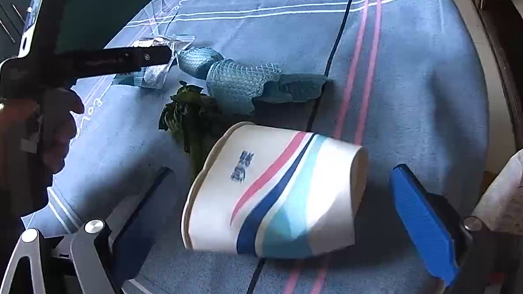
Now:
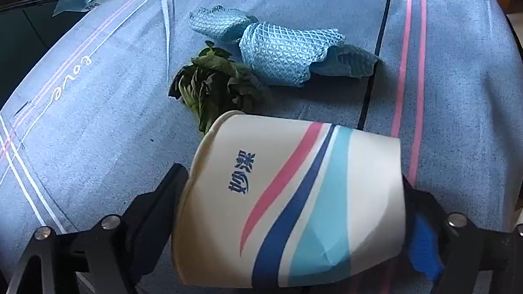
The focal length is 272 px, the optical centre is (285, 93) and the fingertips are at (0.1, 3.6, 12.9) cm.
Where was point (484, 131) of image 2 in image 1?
[424, 131]
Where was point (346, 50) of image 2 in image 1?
[289, 79]
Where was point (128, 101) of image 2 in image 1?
[132, 134]
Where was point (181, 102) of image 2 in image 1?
[168, 132]
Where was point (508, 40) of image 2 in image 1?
[460, 34]
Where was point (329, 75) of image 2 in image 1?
[275, 103]
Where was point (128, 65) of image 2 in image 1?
[131, 104]
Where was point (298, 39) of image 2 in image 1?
[243, 76]
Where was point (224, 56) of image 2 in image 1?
[196, 91]
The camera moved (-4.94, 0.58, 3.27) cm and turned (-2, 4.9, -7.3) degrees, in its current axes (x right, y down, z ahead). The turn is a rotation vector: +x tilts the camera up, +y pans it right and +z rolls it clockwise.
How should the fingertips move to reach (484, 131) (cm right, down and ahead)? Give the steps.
Same point in image 1: (424, 131)
Lens distortion: too large to triangulate
Depth by eye ≈ 13.2 cm
Right of the camera ≈ 12.1 cm
Down from the camera ≈ 2.3 cm
From the fingertips = (right, down, depth) − fingertips = (12.1, 2.3, 13.2) − (0.1, 3.6, 12.9) = (12.0, -1.3, 0.3) cm
Is that point where the fingertips would close? no
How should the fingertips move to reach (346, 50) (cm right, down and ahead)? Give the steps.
Same point in image 1: (289, 79)
Lens distortion: small
Without the rotation = (289, 79) rotated by (2, -4.9, 7.3) degrees = (268, 69)
Disparity in x = 268 − 346 = -78 px
Pixels from centre = 268 − 285 = -17 px
Depth = (focal length × move right − pixels from centre × move ahead) / disparity = (272 × (-4.94) − (-17) × 3.27) / (-78) = (-1343.68 − (-55.59)) / (-78) = -1288.09 / (-78) = 16.5 cm
Right of the camera ≈ 3.8 cm
Down from the camera ≈ -2.7 cm
From the fingertips = (right, down, depth) − fingertips = (3.8, -2.7, 16.5) − (0.1, 3.6, 12.9) = (3.7, -6.3, 3.6) cm
Is that point where the fingertips would close? no
